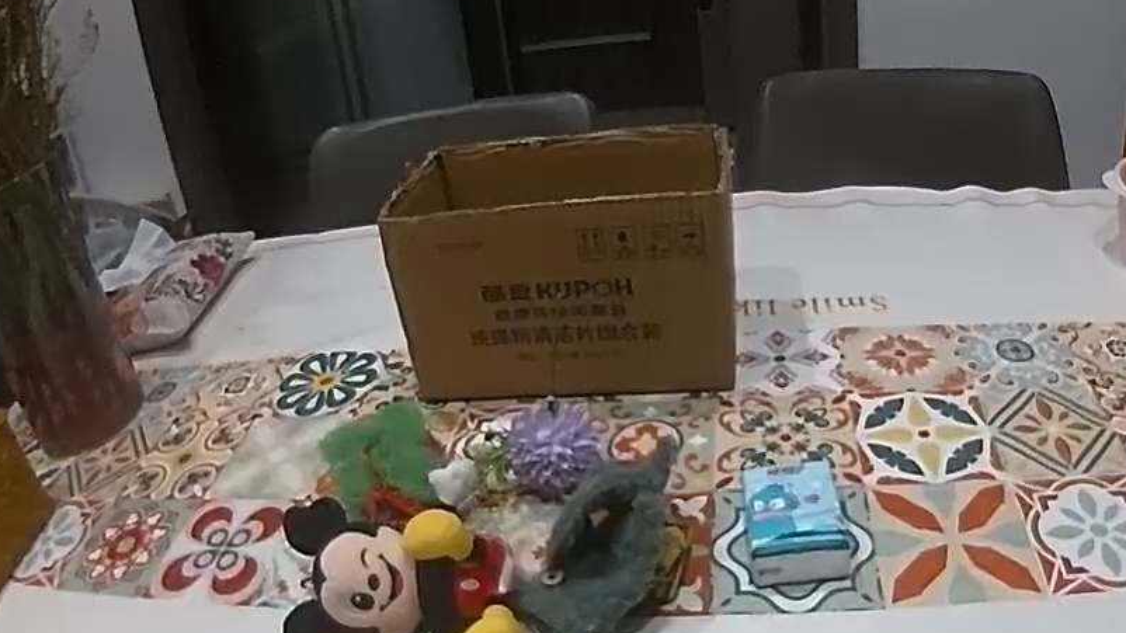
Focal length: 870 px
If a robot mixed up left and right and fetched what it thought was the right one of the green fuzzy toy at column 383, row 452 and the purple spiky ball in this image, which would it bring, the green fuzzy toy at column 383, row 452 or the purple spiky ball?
the green fuzzy toy
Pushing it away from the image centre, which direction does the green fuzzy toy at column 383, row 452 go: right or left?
left
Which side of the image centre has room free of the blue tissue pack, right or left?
left
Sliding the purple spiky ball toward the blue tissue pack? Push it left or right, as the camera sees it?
right
